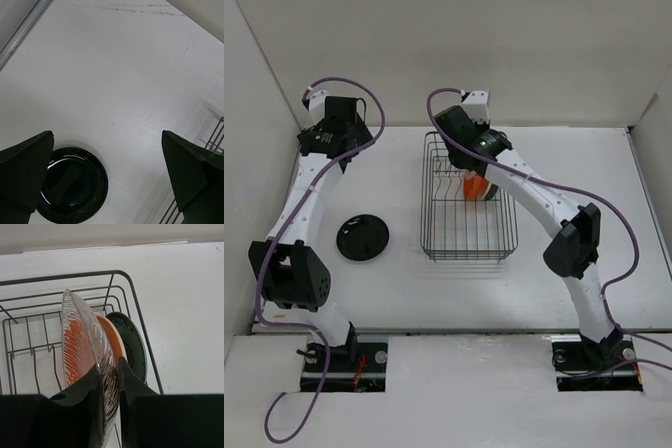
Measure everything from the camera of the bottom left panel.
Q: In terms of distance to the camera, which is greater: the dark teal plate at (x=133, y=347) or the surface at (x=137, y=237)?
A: The farther one is the surface at (x=137, y=237).
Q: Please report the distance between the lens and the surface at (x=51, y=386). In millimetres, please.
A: 348 mm or so.
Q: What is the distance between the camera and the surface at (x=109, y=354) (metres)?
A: I'd estimate 0.13 m.
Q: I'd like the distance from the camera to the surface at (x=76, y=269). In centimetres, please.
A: About 42 cm.
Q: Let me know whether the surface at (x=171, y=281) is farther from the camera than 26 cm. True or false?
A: True
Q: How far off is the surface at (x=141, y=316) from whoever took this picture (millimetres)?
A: 292 mm from the camera.
